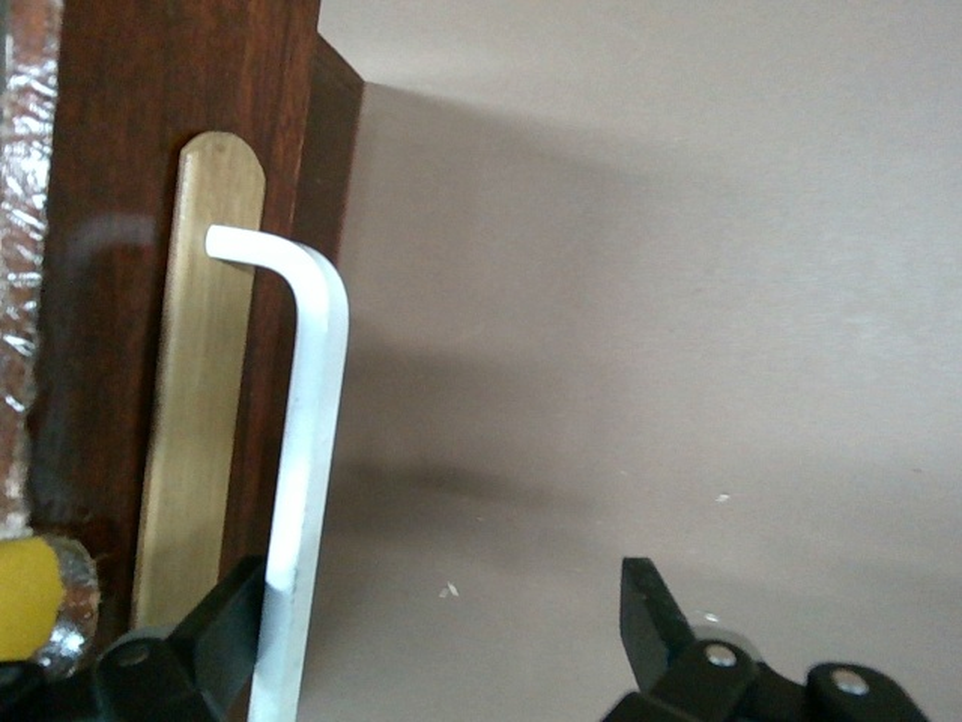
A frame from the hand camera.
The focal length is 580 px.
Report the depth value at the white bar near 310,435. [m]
0.131 metres
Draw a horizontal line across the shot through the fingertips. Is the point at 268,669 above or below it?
below
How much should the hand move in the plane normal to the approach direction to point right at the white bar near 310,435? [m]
0.029 metres left, 0.050 metres up
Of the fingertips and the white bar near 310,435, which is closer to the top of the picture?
the white bar near 310,435
